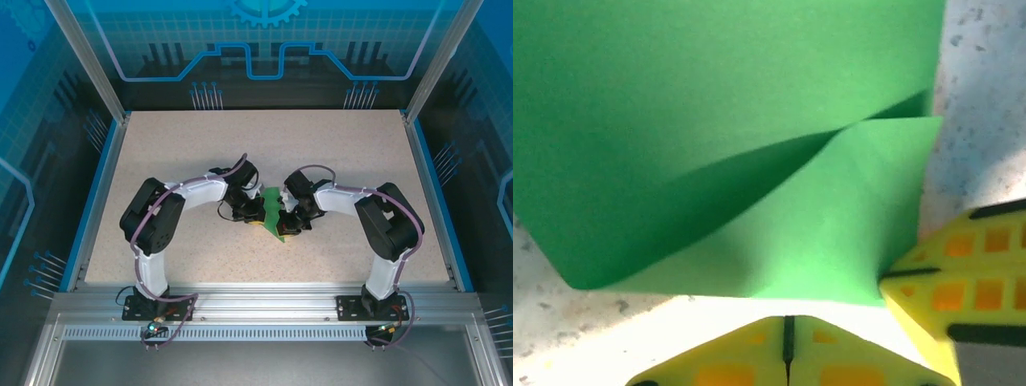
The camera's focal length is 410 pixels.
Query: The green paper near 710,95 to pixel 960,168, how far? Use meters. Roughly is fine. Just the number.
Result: 0.10
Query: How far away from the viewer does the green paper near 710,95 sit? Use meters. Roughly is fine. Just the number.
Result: 0.08
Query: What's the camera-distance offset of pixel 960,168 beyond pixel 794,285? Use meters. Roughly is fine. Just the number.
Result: 0.02
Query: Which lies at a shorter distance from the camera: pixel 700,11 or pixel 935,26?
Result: pixel 700,11
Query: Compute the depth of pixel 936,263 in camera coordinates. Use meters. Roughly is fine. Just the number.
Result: 0.13
